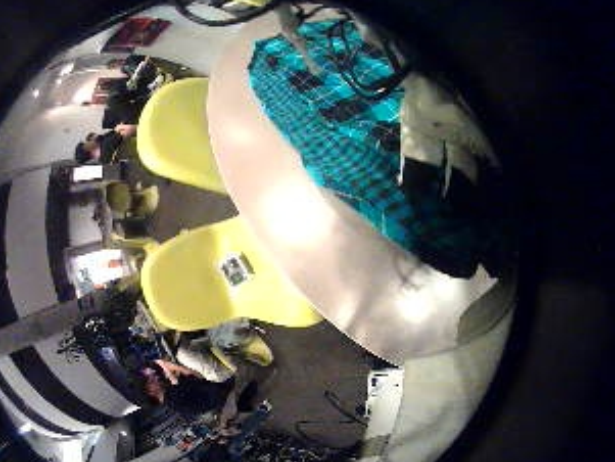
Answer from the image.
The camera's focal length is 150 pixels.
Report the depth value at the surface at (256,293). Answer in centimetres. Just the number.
62.0
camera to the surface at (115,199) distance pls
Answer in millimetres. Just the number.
934
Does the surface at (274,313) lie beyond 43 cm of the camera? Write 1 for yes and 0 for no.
1
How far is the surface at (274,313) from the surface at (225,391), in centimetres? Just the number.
84.7
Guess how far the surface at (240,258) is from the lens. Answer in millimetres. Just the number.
604
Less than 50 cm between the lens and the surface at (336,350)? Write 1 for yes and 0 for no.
0
